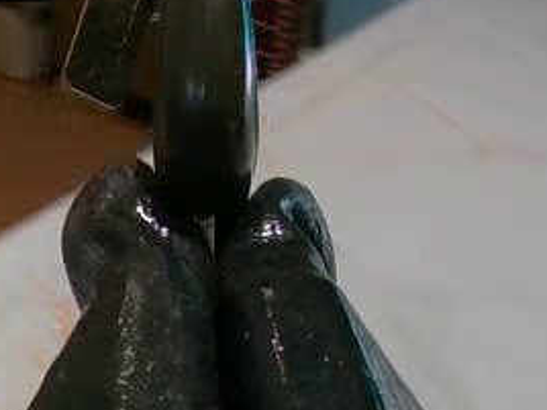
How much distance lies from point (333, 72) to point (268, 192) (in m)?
0.466

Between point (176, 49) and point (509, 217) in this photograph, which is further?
point (509, 217)

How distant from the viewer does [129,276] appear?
7.6 cm

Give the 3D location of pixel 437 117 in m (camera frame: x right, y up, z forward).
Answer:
(0.093, 0.051, 0.507)

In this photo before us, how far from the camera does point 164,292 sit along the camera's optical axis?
7.3 cm

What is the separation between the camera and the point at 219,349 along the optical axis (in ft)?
0.239

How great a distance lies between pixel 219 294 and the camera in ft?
0.263

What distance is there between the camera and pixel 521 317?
332 mm

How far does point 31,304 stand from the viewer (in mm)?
290

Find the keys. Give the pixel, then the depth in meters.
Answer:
(205, 70), 0.090 meters

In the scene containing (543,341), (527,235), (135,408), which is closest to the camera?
(135,408)

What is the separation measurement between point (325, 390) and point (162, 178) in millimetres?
39

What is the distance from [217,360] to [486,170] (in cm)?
39.9

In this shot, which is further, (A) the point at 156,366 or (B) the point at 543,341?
(B) the point at 543,341

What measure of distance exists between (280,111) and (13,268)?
0.722 ft

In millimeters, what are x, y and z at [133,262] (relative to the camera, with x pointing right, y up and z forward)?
(-14, -6, 79)

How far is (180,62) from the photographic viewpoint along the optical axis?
0.297ft

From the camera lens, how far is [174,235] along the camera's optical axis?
0.086 meters
